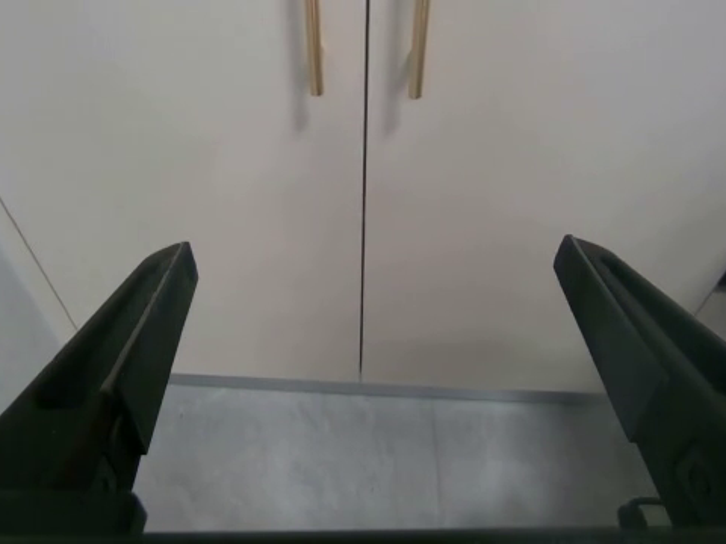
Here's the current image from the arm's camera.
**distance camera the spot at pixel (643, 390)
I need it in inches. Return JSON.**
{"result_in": 3.8}

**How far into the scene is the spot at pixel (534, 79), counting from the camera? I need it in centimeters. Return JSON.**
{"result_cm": 39.7}

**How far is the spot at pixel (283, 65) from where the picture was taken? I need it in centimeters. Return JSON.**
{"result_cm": 38.8}

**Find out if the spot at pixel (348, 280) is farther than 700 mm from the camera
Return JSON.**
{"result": false}

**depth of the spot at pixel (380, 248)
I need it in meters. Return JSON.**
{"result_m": 0.519}

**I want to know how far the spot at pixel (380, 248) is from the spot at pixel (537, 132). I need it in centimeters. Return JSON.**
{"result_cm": 18.5}

